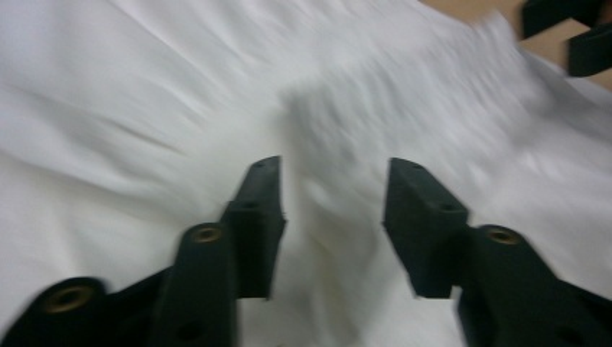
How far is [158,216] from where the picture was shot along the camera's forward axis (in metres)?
0.183

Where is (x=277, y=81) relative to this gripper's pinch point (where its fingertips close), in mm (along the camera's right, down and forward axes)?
(-32, -79, 130)

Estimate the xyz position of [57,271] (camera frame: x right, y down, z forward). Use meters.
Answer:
(-0.124, 0.048, 0.154)

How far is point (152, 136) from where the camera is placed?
0.660ft

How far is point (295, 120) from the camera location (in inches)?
9.06

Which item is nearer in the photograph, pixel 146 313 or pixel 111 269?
pixel 146 313

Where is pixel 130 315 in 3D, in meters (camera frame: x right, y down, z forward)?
(-0.038, 0.031, 0.068)

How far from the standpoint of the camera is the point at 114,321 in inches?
2.63

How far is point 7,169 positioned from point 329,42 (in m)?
0.244

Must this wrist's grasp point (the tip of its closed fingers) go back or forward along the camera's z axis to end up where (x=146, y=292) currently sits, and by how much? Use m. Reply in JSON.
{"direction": "back", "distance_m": 0.044}

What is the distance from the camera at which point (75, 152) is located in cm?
19.1

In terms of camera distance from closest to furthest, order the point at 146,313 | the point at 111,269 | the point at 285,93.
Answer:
the point at 146,313
the point at 111,269
the point at 285,93

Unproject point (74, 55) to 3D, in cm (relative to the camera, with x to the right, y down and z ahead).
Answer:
(-17.9, -9.1, 24.0)

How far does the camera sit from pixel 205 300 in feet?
0.209

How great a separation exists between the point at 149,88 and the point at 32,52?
0.326ft

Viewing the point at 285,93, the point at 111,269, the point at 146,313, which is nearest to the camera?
the point at 146,313

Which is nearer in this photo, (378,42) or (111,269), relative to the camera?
(111,269)

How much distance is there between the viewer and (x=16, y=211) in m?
0.167

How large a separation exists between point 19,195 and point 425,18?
0.358 meters

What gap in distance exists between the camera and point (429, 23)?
1.020ft

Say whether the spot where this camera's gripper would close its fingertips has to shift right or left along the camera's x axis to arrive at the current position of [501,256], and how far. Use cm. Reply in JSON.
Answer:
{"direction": "right", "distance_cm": 3.4}

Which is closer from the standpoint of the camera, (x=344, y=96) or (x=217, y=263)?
(x=217, y=263)

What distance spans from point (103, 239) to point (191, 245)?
130 millimetres

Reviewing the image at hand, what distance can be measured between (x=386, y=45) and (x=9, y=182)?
287 mm

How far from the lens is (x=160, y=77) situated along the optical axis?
0.236 meters

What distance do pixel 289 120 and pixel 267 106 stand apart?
2.0cm

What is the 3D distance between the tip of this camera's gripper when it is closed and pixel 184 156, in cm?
12.5
